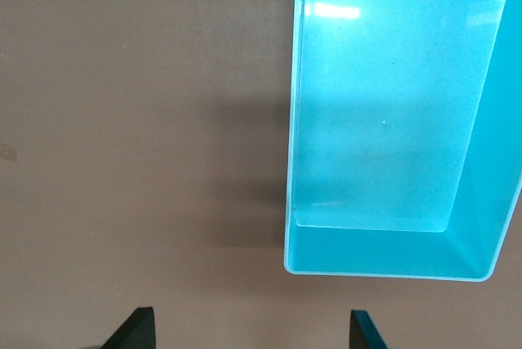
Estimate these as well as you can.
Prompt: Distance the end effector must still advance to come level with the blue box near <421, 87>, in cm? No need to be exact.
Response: 25 cm.

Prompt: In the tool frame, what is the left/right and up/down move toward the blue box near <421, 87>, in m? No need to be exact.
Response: Right by 0.19 m / up by 0.16 m.

